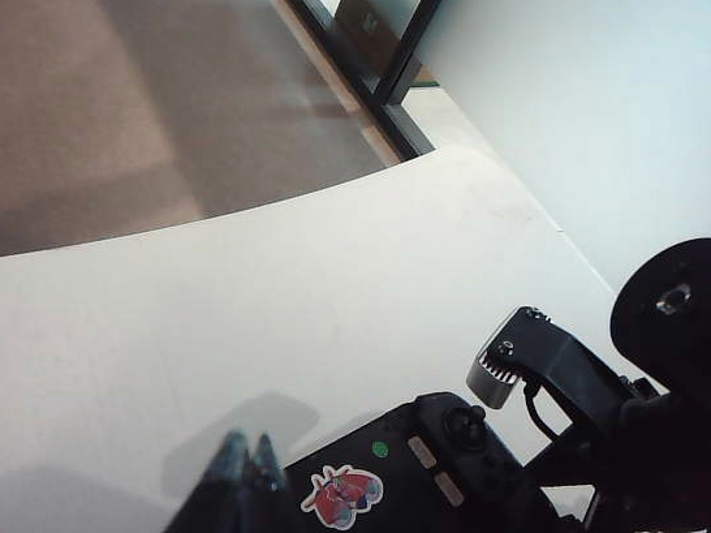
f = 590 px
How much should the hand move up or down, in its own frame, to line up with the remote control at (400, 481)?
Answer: down by 23.1 centimetres
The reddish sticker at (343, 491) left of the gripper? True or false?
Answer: false
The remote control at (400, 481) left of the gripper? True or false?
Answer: false
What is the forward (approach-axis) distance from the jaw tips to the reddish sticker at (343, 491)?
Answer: 16.0 centimetres
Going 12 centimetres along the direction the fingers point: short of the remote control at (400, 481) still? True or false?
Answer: true
